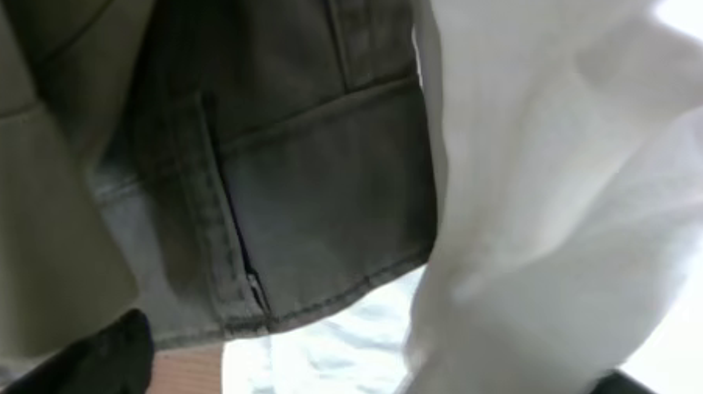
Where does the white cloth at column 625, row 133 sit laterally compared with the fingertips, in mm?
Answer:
Compared with the fingertips, the white cloth at column 625, row 133 sits off to the side by 90 mm right.
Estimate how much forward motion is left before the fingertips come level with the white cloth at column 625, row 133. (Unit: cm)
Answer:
In the gripper's forward direction, the gap from the tips to the white cloth at column 625, row 133 measures 6.5 cm.
